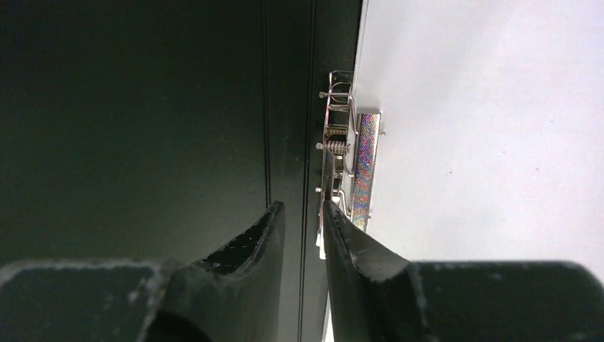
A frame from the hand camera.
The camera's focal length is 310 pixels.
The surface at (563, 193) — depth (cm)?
16 centimetres.
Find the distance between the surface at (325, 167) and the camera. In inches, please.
6 inches.
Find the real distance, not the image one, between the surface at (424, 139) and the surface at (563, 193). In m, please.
0.09 metres.
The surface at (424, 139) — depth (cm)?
15 centimetres.
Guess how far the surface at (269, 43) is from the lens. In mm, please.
128 millimetres.
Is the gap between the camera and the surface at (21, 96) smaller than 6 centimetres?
No.
